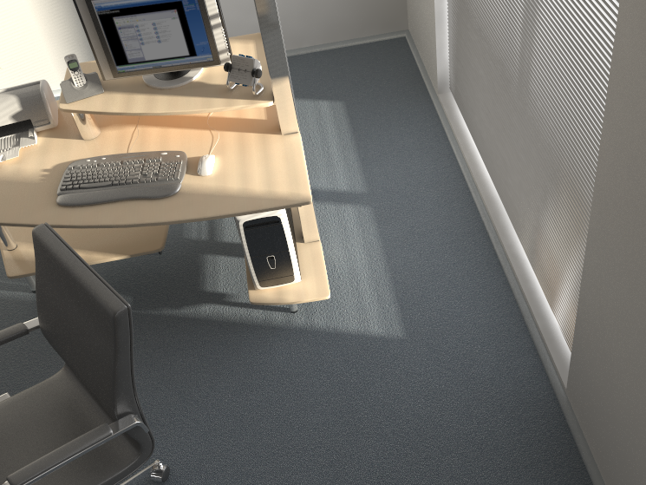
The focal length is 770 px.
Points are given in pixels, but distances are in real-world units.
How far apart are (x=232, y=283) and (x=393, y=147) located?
3.84 ft

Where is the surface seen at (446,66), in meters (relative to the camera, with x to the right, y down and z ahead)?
(0.67, -0.96, 4.12)

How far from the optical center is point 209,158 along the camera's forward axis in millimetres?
2888

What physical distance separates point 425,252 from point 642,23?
1911mm

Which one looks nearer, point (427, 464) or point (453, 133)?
point (427, 464)

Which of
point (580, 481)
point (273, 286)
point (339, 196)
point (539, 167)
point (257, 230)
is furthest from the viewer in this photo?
point (339, 196)

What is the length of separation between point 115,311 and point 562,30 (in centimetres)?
153

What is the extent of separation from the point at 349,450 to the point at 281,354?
531 mm

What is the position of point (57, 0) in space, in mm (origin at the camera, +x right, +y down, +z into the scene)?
(-1518, -1387, 4442)

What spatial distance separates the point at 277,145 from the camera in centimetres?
295

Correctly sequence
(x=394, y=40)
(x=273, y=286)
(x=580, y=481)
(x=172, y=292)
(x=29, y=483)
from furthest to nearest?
(x=394, y=40) → (x=172, y=292) → (x=273, y=286) → (x=580, y=481) → (x=29, y=483)

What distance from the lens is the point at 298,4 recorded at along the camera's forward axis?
182 inches

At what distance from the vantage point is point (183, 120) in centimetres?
315

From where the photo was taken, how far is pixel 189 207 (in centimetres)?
275

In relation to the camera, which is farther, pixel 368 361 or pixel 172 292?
pixel 172 292

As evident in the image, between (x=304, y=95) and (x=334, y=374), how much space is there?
2005 millimetres

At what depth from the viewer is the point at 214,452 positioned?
2879 millimetres

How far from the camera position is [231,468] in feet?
9.25

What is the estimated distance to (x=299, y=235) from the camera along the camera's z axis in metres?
3.44

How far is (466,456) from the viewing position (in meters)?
2.72

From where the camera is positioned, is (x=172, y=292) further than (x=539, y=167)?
Yes

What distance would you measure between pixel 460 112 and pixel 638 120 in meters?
2.29

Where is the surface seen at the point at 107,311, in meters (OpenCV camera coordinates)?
(-0.55, 0.18, 2.02)
